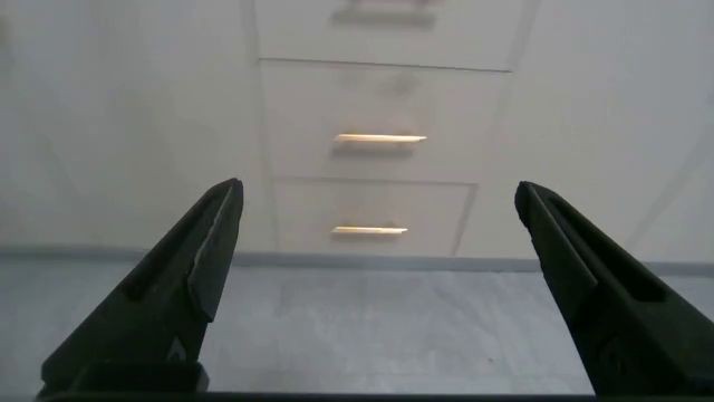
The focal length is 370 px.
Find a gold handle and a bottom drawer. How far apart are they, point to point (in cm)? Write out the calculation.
Gold handle: pixel (340, 229), depth ~ 80.5 cm
Bottom drawer: pixel (320, 204), depth ~ 76.2 cm
Difference across the image ~ 6.8 cm
Depth difference = 80.5 - 76.2 = 4.3 cm
Total distance = sqrt(difference across the image**2 + depth difference**2) = sqrt(6.8**2 + 4.3**2) = 8.0 cm
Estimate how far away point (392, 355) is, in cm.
72.2
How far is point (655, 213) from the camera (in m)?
0.815
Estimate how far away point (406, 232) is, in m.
0.829
